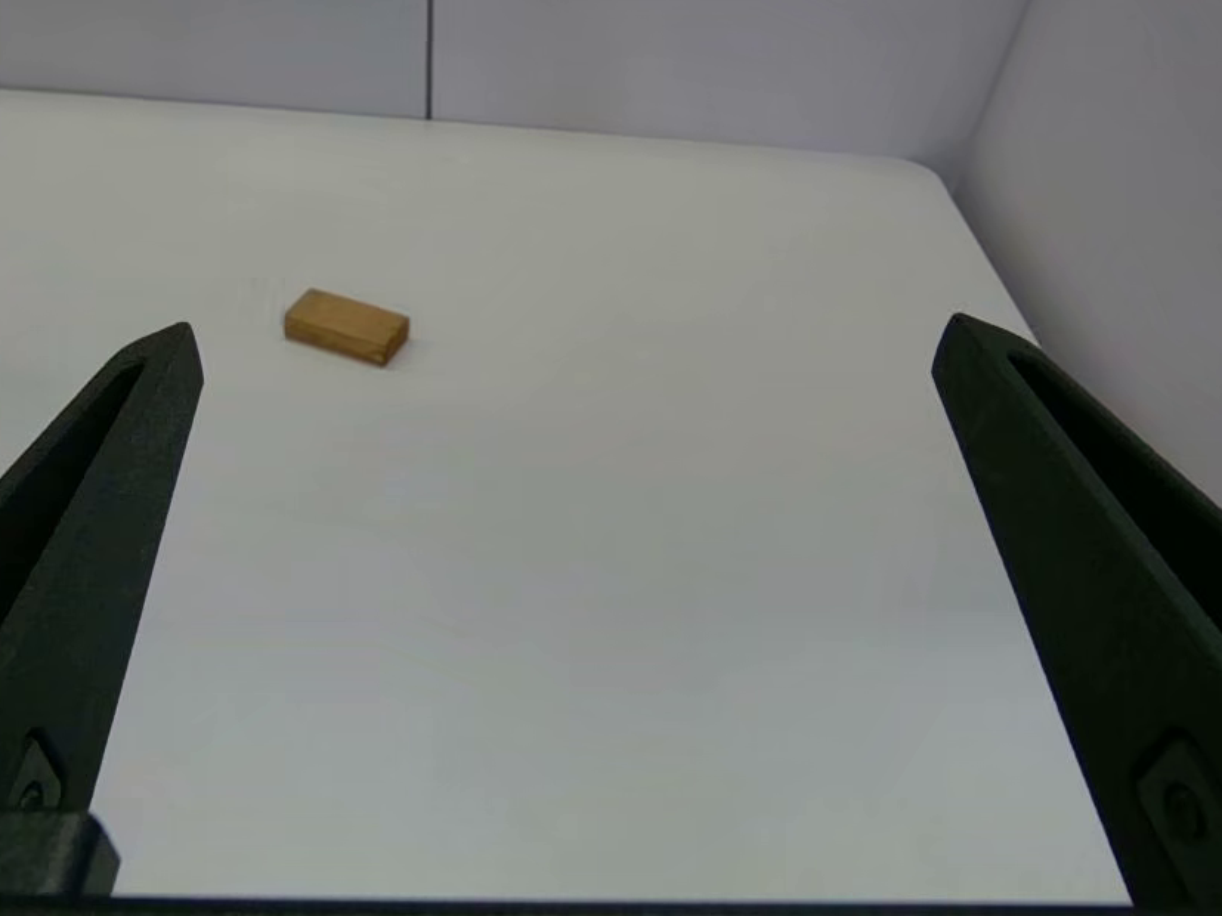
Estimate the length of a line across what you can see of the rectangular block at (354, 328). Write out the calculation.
Actual size ~ 6.1 cm
Edge pixels: (289, 309), (403, 344)
Apparent size = sqrt((403 - 289)**2 + (344 - 309)**2) = 119 px
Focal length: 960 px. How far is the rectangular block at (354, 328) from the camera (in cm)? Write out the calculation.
Depth = focal length * actual size / apparent size = 960 * 6.1 / 119 = 49.2 cm
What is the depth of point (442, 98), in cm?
67.4
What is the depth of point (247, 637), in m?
0.348
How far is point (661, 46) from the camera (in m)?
0.636
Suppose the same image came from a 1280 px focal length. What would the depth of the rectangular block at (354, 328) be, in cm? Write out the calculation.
Depth = focal length * actual size / apparent size = 1280 * 6.1 / 119 = 65.6 cm
